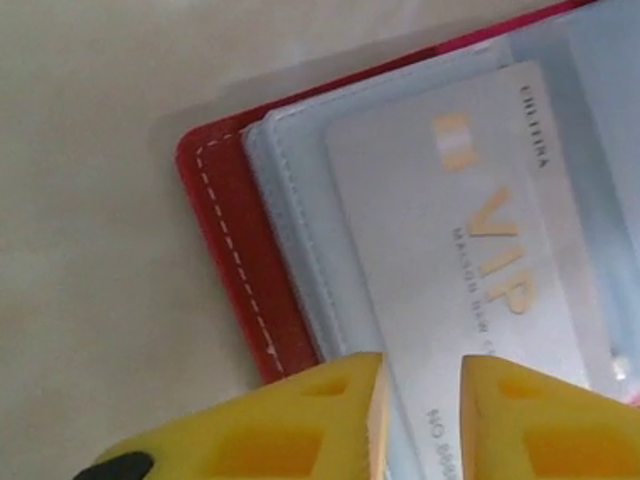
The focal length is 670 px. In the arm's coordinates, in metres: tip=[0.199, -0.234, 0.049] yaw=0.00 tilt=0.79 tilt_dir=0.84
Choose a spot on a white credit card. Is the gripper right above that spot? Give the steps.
White credit card: pixel (450, 174)
Spot straight below the gripper: (329, 350)
Error right in the image ~ 0.022 m
Error up in the image ~ 0.032 m
Image right, in the arm's axes = (cos(yaw), sin(yaw)) = (cos(0.00), sin(0.00)) = (1.000, 0.000)
Image up, in the arm's axes = (-sin(yaw), cos(yaw)) = (0.000, 1.000)
Move = error right * image right + error up * image up = 0.022 * (1.000, 0.000) + 0.032 * (0.000, 1.000) = (0.022, 0.032) m
Target = tip + move = (0.199, -0.234) + (0.022, 0.032) = (0.221, -0.202) m
Distance to move = sqrt(0.022**2 + 0.032**2) = 0.039 m
Lined up (within 0.02 m)? 0.039 >= 0.02, so no
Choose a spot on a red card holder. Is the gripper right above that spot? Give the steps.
Red card holder: pixel (211, 169)
Spot straight below the gripper: (329, 350)
Error right in the image ~ -0.021 m
Error up in the image ~ 0.032 m
Image right, in the arm's axes = (cos(yaw), sin(yaw)) = (cos(0.00), sin(0.00)) = (1.000, 0.000)
Image up, in the arm's axes = (-sin(yaw), cos(yaw)) = (0.000, 1.000)
Move = error right * image right + error up * image up = -0.021 * (1.000, 0.000) + 0.032 * (0.000, 1.000) = (-0.021, 0.032) m
Target = tip + move = (0.199, -0.234) + (-0.021, 0.032) = (0.178, -0.202) m
Distance to move = sqrt((-0.021)**2 + 0.032**2) = 0.038 m
Lined up (within 0.02 m)? 0.038 >= 0.02, so no
